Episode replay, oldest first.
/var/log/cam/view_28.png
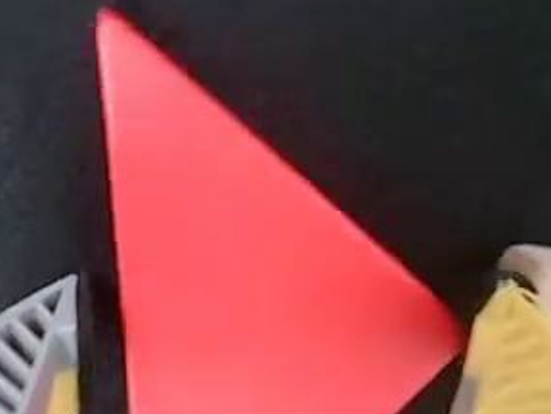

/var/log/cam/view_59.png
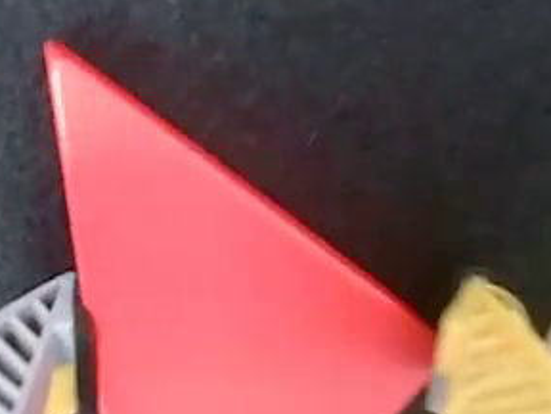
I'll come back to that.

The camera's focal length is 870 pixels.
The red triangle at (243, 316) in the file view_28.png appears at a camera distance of 12.1 cm.
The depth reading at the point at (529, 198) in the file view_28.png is 12.7 cm.
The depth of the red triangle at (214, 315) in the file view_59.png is 11.4 cm.
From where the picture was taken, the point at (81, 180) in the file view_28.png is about 11.2 cm away.
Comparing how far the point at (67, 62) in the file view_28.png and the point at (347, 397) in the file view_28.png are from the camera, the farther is the point at (347, 397) in the file view_28.png.
